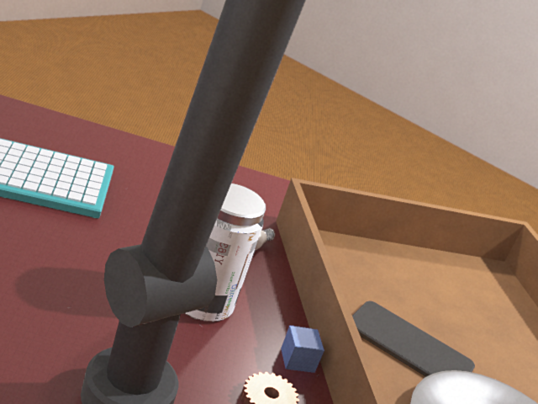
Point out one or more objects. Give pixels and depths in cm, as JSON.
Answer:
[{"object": "phone", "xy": [408, 342], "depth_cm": 92.5}]

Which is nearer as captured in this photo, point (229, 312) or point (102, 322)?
point (102, 322)

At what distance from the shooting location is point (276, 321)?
35.46 inches

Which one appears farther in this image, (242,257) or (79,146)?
(79,146)

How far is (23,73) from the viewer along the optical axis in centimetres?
339.7

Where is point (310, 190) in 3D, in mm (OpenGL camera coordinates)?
(60, 16, -1079)

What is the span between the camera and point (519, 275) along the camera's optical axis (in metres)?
1.170

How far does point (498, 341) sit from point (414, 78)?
11.475 feet

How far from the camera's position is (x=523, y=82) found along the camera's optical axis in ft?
13.097

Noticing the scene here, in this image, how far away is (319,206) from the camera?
109.6 cm

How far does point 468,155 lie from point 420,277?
128.88 inches

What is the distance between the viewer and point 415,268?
110.5 centimetres

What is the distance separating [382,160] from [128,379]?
3.197 m

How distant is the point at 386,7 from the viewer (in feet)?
14.219

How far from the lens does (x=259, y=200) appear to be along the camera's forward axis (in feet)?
2.722

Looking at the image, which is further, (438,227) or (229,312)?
(438,227)

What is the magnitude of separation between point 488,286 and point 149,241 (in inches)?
26.48

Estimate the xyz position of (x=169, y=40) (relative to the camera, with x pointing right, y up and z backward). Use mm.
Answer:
(-580, 938, -4372)
